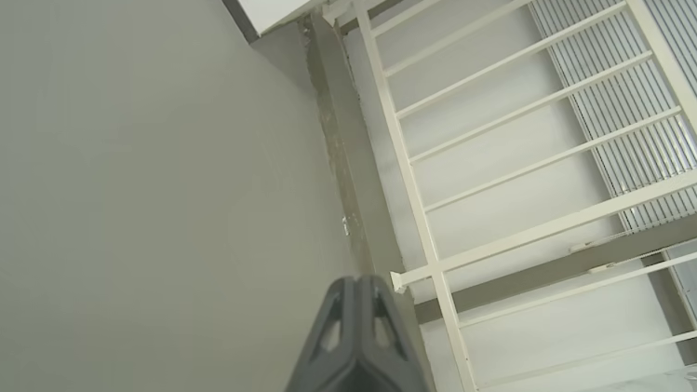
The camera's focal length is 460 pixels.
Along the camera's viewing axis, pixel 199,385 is 0.760 meters out.
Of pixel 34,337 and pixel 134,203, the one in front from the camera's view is pixel 34,337.
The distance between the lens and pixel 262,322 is 0.959 meters.
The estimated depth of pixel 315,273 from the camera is 1.202 meters.
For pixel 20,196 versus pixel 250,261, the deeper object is pixel 250,261.
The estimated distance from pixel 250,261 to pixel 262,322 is 0.137 meters.
